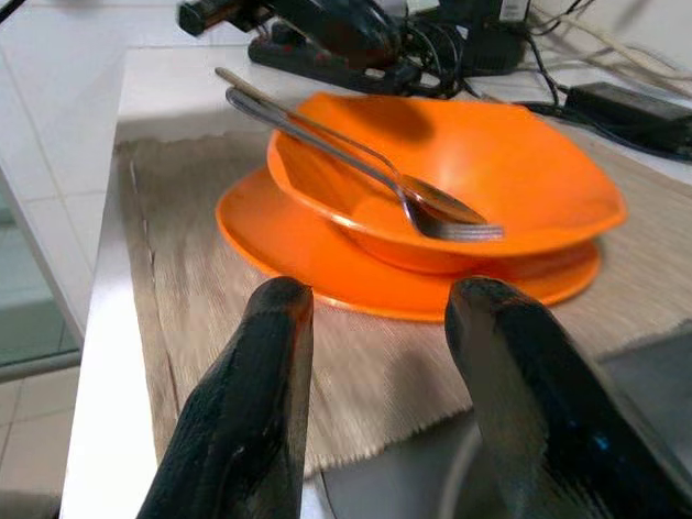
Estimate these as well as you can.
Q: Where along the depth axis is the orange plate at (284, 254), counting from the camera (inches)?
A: Estimated at 9.6 inches.
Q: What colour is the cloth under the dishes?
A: The cloth is beige.
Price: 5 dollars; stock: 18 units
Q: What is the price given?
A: 5 dollars
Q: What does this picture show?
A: A dish stacked on another with a fork and a spoon resting in it, set on a cloth on a counter, with dark gripper fingers in the foreground.
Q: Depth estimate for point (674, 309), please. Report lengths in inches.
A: That's 9.4 inches.
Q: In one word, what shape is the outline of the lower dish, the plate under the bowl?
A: Round
